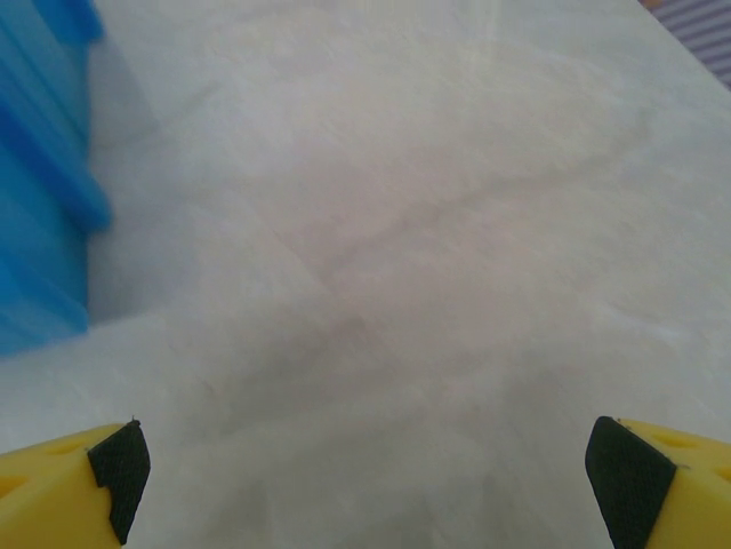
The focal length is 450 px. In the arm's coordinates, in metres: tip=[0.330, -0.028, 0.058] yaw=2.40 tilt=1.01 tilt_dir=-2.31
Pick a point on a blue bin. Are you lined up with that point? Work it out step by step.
Blue bin: at (54, 203)
Going straight down, the gripper lands at: (369, 477)
Error right in the picture ~ -0.108 m
Error up in the picture ~ 0.085 m
Picture right, in the arm's axes = (cos(yaw), sin(yaw)) = (cos(2.40), sin(2.40)) = (-0.737, 0.675)
Picture up, in the arm's axes = (-sin(yaw), cos(yaw)) = (-0.675, -0.737)
Move = error right * picture right + error up * picture up = -0.108 * (-0.737, 0.675) + 0.085 * (-0.675, -0.737) = (0.022, -0.136) m
Goal = tip + move = (0.330, -0.028) + (0.022, -0.136) = (0.352, -0.164) m
Length of the move = sqrt(0.022**2 + (-0.136)**2) = 0.138 m
Lined up (within 0.02 m)? 0.138 >= 0.02, so no
